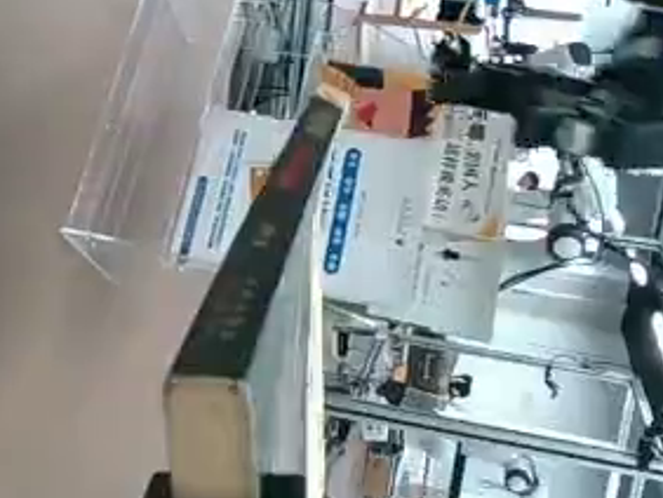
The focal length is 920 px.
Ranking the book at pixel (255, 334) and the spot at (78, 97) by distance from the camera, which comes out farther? Of the book at pixel (255, 334) and the spot at (78, 97), the one sitting further away is the spot at (78, 97).
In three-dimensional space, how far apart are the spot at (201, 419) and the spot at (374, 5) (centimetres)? The direct distance between the spot at (201, 419) and the spot at (374, 5) works out to 234.1 cm.
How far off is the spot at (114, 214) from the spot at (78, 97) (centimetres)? Going straight from the spot at (78, 97) to the spot at (114, 214) covers 16.3 cm.
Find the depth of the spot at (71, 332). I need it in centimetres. From the lens, the spot at (71, 332) is about 90.0 cm away.
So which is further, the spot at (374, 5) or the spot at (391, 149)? Looking at the spot at (374, 5) and the spot at (391, 149), the one further back is the spot at (374, 5).
